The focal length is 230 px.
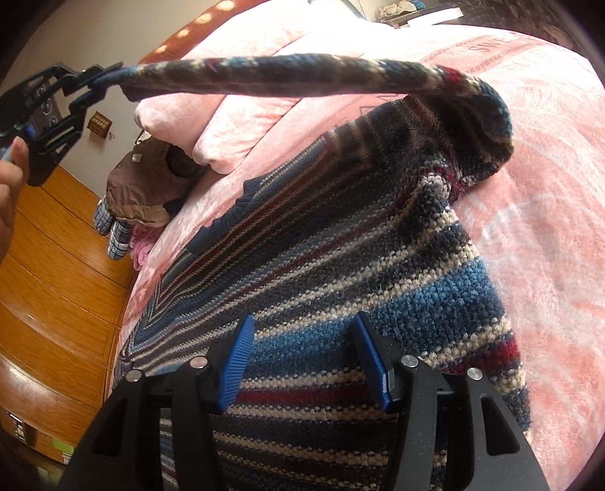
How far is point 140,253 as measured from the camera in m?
0.930

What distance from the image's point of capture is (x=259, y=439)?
0.120 m

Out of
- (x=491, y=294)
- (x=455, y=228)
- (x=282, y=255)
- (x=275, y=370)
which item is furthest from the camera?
(x=282, y=255)

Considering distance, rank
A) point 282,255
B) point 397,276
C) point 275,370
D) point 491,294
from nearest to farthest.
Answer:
1. point 491,294
2. point 397,276
3. point 275,370
4. point 282,255

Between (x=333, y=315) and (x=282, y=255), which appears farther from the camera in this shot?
(x=282, y=255)

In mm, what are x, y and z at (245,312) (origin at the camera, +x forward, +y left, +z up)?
(197, 50, -48)

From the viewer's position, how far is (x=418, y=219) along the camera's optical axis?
117mm

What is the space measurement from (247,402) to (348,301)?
0.342 ft

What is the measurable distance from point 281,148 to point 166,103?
0.331 metres

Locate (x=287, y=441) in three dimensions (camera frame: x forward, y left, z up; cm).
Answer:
(10.8, 0.9, -11.2)

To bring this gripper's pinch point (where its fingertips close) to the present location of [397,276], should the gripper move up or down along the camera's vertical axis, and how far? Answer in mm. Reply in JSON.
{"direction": "up", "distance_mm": 26}

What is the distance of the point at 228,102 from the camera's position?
18.18 inches

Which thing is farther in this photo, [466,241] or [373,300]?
[373,300]

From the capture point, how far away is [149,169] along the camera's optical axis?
2.353ft

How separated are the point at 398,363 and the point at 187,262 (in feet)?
1.227

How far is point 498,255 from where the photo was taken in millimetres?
92

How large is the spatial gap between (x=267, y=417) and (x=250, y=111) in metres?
0.577

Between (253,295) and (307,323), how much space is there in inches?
2.87

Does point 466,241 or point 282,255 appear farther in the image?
point 282,255

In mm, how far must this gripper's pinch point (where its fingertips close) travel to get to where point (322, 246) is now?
64

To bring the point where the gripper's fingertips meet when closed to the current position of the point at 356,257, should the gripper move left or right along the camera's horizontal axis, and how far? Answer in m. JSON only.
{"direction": "right", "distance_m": 0.033}

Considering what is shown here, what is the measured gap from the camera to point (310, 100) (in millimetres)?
465

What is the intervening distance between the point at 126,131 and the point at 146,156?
129.5cm

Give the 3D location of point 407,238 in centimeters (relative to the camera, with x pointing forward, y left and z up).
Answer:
(12.3, -6.0, 1.1)

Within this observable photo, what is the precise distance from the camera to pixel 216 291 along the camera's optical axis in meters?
0.257

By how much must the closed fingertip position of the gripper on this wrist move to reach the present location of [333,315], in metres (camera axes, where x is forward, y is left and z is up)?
(0.007, -0.017, 0.002)

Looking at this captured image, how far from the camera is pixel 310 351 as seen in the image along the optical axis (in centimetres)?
13.3
